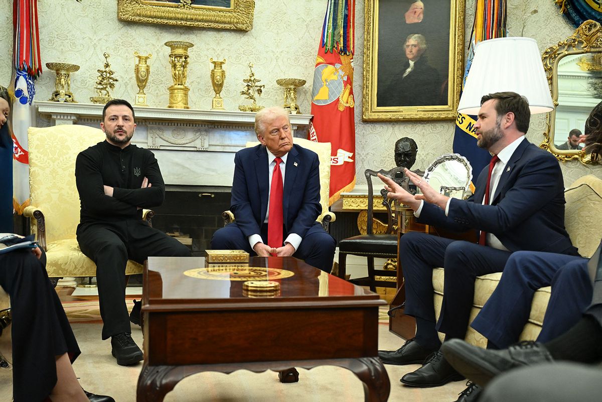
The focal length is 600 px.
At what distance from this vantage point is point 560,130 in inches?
216

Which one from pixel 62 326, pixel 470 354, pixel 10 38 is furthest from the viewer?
pixel 10 38

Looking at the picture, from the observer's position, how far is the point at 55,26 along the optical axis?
552 cm

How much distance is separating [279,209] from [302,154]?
396mm

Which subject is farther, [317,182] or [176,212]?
[176,212]

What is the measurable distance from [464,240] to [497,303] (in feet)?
3.08

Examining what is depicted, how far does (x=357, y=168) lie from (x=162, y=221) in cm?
203

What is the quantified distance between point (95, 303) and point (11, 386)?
6.18 ft

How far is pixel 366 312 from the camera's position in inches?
74.0

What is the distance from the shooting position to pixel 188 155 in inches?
222

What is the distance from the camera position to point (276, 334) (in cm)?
180

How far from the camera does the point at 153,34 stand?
5.73 m

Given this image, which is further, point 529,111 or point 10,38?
point 10,38

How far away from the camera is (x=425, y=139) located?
6.05m

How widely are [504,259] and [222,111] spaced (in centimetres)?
338

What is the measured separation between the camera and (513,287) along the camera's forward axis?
7.93 feet

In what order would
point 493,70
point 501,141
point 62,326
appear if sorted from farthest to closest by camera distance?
point 493,70 > point 501,141 > point 62,326

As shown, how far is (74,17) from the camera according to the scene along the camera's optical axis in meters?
5.55

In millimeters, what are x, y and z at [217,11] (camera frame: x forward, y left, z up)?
(5754, 807, 1824)

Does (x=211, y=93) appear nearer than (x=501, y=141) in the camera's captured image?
No

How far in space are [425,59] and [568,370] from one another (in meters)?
5.54

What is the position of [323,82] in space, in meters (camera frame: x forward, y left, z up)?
(5.77, -0.22, 1.15)

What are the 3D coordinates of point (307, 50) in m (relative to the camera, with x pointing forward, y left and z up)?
(6.02, -0.07, 1.52)
